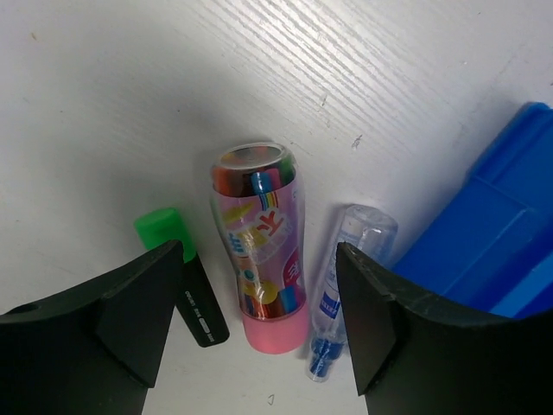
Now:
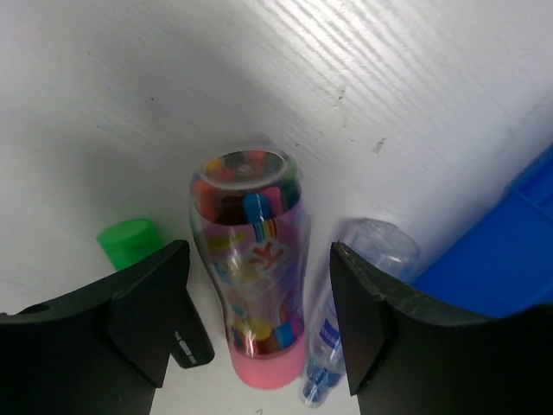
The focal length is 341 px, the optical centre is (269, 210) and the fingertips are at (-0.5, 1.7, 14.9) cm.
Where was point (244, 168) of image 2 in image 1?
[250, 156]
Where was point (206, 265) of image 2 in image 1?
[222, 237]
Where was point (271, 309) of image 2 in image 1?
[276, 272]
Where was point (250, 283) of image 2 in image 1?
[258, 247]
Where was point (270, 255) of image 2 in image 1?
[273, 222]
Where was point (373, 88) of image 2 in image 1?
[348, 96]
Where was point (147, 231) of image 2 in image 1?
[173, 216]
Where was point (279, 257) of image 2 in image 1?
[280, 224]
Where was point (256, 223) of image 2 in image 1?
[262, 195]
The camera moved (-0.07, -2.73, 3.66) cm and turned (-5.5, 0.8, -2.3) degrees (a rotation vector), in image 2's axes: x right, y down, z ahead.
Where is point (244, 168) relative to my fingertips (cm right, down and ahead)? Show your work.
In image 1: (250, 156)
Lens distortion: small
With the camera's turn undone = (250, 156) rotated by (5.5, -0.8, 2.3) degrees = (248, 121)
Shift in y = 121 - 168 = -47 px
Pixels from centre = 121 - 210 = -89 px
Depth = (focal length * move down - pixels from centre * move ahead) / shift = (341 * (-2.73) - (-89) * 3.66) / (-47) = (-930.93 - (-325.74)) / (-47) = -605.19 / (-47) = 12.9 cm
Right of the camera = (x - centre x) * depth / focal length = (244 - 269) * 12.9 / 341 = -0.9 cm
Down from the camera = (y - centre y) * depth / focal length = (168 - 210) * 12.9 / 341 = -1.6 cm
Offset = (right, down, depth) - fingertips = (-0.9, -1.6, 12.9) - (-0.5, 1.7, 14.9) = (-0.4, -3.3, -2.0) cm
Would closing now pinch that exact spot? no
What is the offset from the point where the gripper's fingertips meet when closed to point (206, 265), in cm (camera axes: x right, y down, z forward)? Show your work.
In image 1: (222, 237)
Lens distortion: small
With the camera's turn undone = (222, 237) rotated by (5.5, -0.8, 2.3) degrees = (217, 202)
Shift in y = 202 - 265 = -63 px
Pixels from centre = 202 - 210 = -8 px
Depth = (focal length * move down - pixels from centre * move ahead) / shift = (341 * (-2.73) - (-8) * 3.66) / (-63) = (-930.93 - (-29.28)) / (-63) = -901.65 / (-63) = 14.3 cm
Right of the camera = (x - centre x) * depth / focal length = (206 - 269) * 14.3 / 341 = -2.6 cm
Down from the camera = (y - centre y) * depth / focal length = (265 - 210) * 14.3 / 341 = 2.3 cm
Offset = (right, down, depth) - fingertips = (-2.6, 2.3, 14.3) - (-0.5, 1.7, 14.9) = (-2.1, 0.6, -0.6) cm
Would closing now pinch that exact spot? maybe
